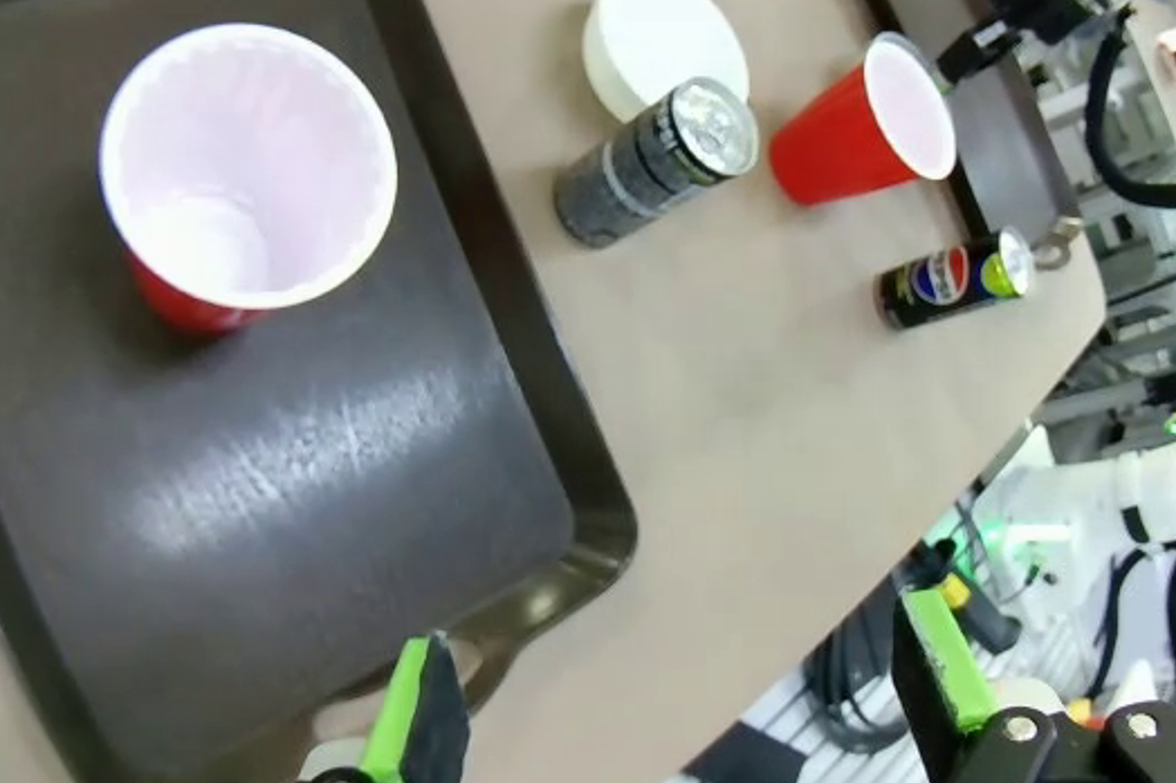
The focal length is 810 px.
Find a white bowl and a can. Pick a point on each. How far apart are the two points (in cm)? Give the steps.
White bowl: at (658, 34), depth ≈ 46.1 cm
Can: at (696, 140), depth ≈ 36.2 cm
Gap in the image plane ≈ 8.8 cm
Depth gap = 46.1 - 36.2 = 9.9 cm
Total distance = sqrt(gap in the image plane^2 + depth gap^2) = sqrt(8.8^2 + 9.9^2) = 13.2 cm
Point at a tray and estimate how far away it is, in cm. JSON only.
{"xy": [214, 532], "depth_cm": 29.4}
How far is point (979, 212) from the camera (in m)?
0.719
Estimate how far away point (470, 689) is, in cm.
32.0
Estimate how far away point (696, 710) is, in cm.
41.9
